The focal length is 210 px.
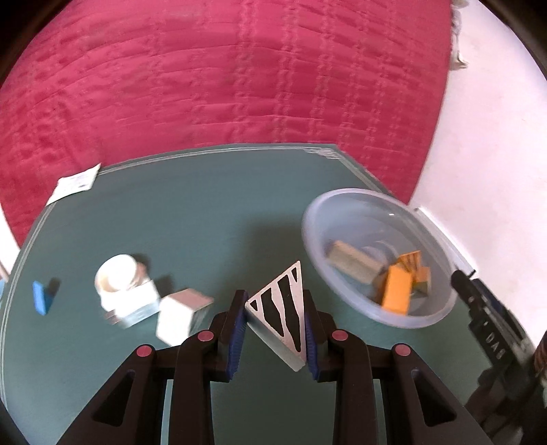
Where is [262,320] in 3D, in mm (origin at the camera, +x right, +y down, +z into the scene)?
(-5, 38, 94)

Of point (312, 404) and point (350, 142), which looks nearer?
point (312, 404)

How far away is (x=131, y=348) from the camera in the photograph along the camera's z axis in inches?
5.46

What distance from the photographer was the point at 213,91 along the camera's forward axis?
0.370 meters

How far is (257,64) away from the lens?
0.347 metres

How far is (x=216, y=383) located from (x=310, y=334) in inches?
4.33

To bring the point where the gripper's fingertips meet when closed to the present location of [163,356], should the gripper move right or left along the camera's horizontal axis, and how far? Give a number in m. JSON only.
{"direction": "left", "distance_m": 0.045}

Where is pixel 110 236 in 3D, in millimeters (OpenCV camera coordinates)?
(-226, -4, 225)

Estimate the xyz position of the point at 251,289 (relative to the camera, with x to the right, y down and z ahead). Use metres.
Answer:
(-0.023, 0.049, 0.203)

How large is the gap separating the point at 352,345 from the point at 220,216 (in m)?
0.241

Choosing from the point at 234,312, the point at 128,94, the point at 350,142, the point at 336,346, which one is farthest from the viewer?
the point at 350,142

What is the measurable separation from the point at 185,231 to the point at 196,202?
62 millimetres

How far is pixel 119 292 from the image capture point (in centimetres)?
15.3

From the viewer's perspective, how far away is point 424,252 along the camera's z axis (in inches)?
10.33

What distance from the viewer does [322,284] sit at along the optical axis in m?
0.215

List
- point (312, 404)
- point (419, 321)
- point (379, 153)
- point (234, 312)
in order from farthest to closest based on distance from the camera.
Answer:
point (379, 153), point (419, 321), point (312, 404), point (234, 312)

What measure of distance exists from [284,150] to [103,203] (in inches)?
16.02

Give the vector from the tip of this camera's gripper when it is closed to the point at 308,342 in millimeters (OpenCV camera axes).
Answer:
(16, 11, -46)

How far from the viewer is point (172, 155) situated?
40.7cm

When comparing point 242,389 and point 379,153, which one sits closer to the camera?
point 242,389

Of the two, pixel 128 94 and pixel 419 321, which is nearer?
pixel 419 321

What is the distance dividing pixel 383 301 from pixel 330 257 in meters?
0.077

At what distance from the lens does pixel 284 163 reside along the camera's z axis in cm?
41.3

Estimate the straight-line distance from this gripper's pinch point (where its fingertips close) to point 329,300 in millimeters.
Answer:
95

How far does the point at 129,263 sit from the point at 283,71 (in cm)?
48.8

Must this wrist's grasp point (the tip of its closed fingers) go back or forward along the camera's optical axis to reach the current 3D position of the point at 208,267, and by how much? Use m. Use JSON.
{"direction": "forward", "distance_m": 0.085}

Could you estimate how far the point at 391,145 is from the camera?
22.99 inches
